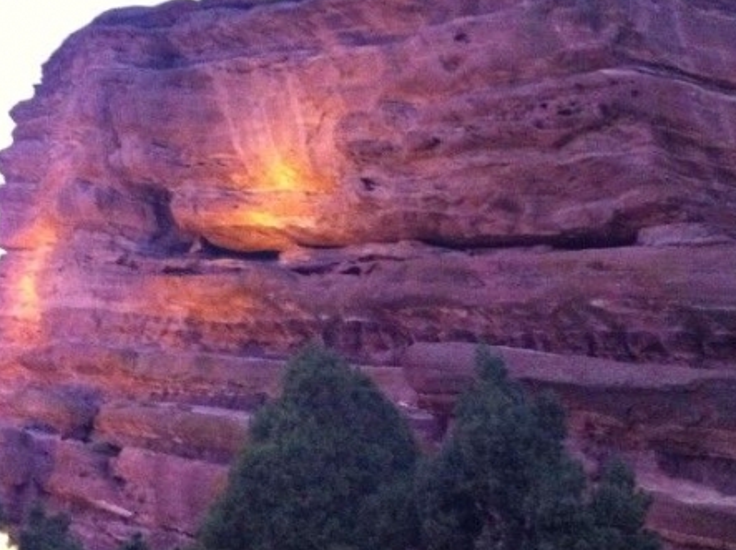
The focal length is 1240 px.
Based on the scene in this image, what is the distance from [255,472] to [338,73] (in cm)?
1949

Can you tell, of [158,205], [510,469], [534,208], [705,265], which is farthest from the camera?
[158,205]

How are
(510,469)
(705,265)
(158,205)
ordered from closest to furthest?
1. (510,469)
2. (705,265)
3. (158,205)

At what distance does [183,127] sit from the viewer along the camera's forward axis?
4294cm

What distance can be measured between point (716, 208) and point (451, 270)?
23.9 feet

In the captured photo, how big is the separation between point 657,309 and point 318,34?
16.3 m

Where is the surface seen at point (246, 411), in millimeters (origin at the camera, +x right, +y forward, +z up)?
(-3588, 36563, -4029)

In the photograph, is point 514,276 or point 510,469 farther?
point 514,276

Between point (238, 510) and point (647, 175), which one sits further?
point (647, 175)

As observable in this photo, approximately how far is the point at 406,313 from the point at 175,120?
42.7 ft

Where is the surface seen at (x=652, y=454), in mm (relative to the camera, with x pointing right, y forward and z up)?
(6424, 27888, -4054)

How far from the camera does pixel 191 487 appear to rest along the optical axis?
117 feet

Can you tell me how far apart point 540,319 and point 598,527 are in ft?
43.0

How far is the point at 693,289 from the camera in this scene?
29.3 metres

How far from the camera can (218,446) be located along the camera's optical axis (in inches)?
1406

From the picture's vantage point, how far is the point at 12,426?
43.5m

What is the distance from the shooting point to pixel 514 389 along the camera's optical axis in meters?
22.0

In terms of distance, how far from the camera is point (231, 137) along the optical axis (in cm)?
4154

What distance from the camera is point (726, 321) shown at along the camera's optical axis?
93.9 ft

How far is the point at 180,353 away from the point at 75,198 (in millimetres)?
8799

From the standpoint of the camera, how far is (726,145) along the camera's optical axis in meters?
33.1

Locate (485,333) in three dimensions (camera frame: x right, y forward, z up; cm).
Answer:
(315, 3312, -155)

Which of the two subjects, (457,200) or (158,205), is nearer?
(457,200)
